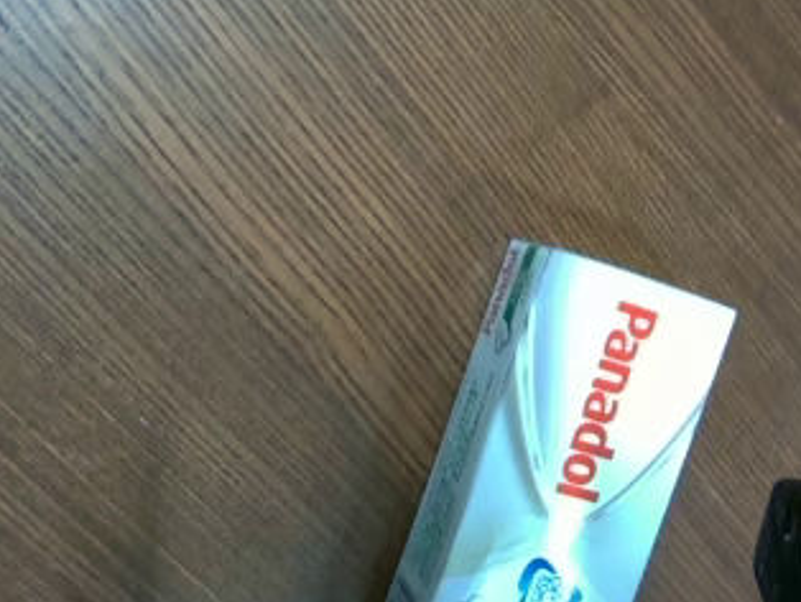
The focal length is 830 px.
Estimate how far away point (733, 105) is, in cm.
21.8
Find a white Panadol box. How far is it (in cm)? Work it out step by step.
Pixel: (600, 345)
Opposite edges: (439, 455), (656, 530)
Size in pixels = sqrt((656 - 439)**2 + (530 - 455)**2) = 230 px
Physical size ~ 5.4 cm
Distance = focal length * physical size / size in pixels = 830 * 5.4 / 230 = 19.5 cm
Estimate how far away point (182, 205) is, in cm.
19.4
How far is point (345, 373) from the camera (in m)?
0.204
